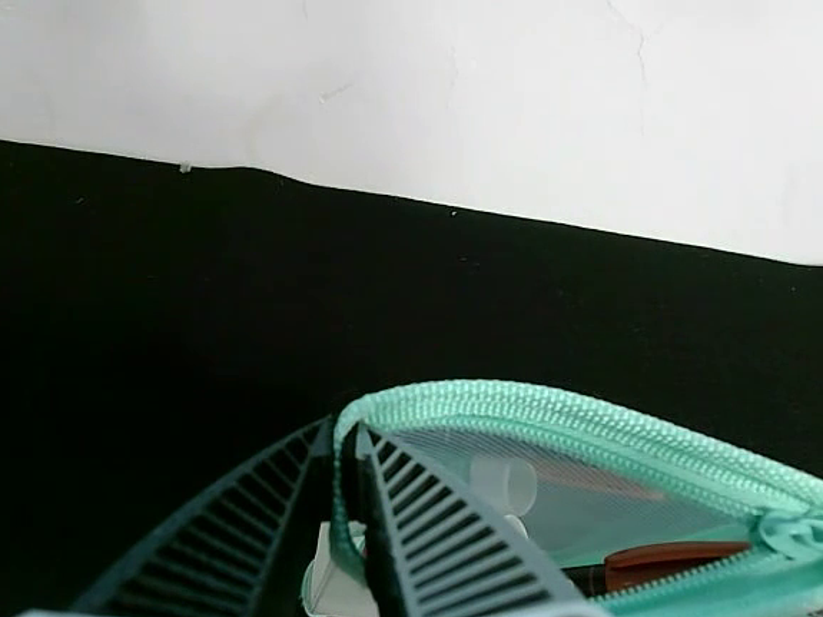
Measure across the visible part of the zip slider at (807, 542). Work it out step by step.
True size ≈ 1.0 cm
Endpoints: (804, 561), (812, 519)
Size in the image = √((812 - 804)² + (561 - 519)²) = 43 px
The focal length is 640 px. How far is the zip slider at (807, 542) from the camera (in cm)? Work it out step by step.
Depth = focal length · true size / size in the image = 640 · 1.0 / 43 = 14.9 cm
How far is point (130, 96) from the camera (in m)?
0.255
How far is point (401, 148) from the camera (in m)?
0.274
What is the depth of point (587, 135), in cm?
28.8
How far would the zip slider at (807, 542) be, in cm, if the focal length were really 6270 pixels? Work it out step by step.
Depth = focal length · true size / size in the image = 6270 · 1.0 / 43 = 145.8 cm
